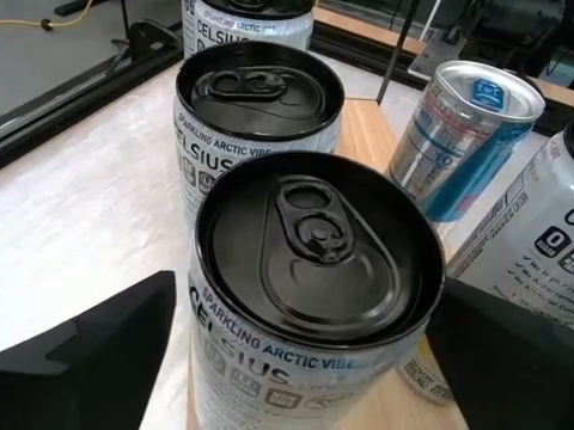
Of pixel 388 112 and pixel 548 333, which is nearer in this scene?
pixel 548 333

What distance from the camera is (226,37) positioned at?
16.6cm

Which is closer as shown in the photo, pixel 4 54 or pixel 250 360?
pixel 250 360

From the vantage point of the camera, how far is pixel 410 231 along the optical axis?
0.300 feet

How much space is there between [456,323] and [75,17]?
113.65 inches

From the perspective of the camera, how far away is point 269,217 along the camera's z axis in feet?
0.29

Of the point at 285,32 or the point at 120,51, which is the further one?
the point at 120,51

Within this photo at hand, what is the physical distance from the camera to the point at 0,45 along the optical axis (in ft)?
6.50

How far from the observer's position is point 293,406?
8.6 cm

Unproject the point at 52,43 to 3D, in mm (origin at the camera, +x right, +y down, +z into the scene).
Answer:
(-1326, -968, 2072)

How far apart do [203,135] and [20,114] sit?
6.504ft

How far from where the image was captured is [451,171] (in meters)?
0.20

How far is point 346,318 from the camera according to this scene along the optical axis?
0.07m

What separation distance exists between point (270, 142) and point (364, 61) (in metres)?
0.53

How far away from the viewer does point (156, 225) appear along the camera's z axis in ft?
1.08

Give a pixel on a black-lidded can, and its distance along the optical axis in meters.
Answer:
[316, 277], 0.080 meters

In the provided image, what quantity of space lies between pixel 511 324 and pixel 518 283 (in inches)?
3.27

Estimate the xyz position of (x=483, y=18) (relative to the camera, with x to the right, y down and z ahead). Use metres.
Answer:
(0.231, -0.233, 0.476)
